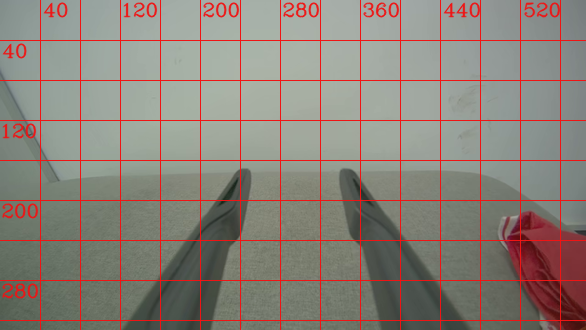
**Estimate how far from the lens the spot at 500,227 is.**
Roughly 261 mm

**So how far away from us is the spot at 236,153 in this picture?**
Roughly 678 mm

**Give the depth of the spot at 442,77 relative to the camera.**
Roughly 531 mm

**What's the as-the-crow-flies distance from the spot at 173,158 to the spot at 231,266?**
Roughly 574 mm

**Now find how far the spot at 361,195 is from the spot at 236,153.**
Roughly 621 mm

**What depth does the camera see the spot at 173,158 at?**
Roughly 719 mm

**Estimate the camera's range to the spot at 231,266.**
Roughly 256 mm

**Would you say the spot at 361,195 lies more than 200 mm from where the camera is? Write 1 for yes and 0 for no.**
0

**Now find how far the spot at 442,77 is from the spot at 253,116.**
Roughly 487 mm

